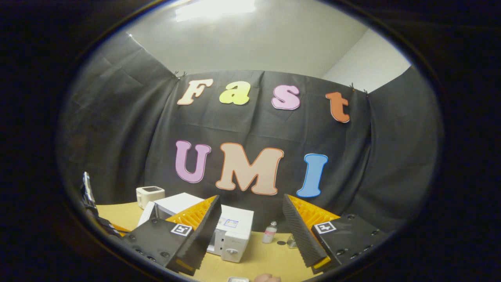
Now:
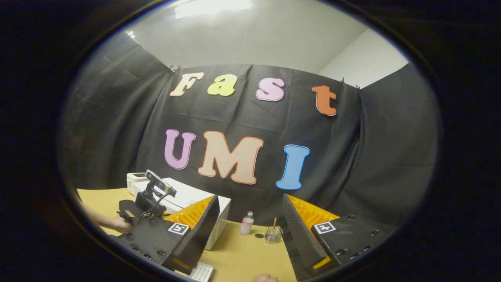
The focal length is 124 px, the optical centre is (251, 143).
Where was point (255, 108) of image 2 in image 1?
[272, 117]
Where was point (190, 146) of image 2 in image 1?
[205, 159]
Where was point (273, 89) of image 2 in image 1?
[289, 97]
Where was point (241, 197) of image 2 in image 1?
[263, 208]
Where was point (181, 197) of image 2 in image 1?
hidden
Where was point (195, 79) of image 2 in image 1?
[204, 86]
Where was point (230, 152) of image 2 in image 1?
[250, 164]
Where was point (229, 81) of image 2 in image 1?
[242, 88]
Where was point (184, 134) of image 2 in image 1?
[197, 146]
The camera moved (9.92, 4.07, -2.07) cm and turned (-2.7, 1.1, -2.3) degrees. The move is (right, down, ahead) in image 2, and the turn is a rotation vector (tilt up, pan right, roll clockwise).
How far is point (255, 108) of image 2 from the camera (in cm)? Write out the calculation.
Same point in image 1: (272, 117)
Lens distortion: too large to triangulate
Depth by eye ≈ 75.2 cm
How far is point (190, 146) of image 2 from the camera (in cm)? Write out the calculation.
Same point in image 1: (205, 159)
Lens distortion: too large to triangulate
Depth by eye ≈ 75.3 cm
